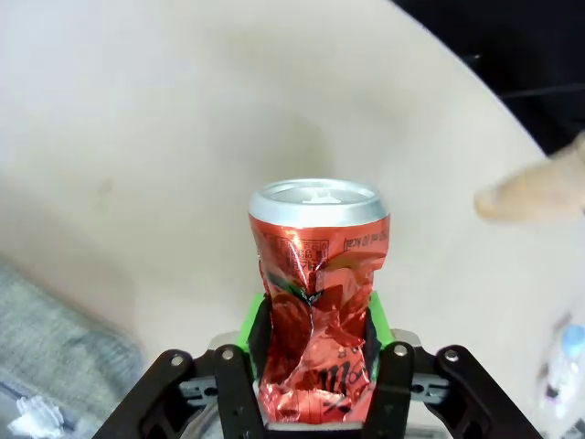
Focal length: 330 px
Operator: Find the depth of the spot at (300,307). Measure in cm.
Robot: 11.8 cm.
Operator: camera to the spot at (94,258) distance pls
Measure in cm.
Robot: 18.7 cm.
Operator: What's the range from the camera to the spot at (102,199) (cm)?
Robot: 17.3 cm.
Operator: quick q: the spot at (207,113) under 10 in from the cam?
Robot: Yes.
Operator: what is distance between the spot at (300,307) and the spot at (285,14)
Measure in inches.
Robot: 5.5 in.
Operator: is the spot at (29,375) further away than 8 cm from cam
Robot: Yes.
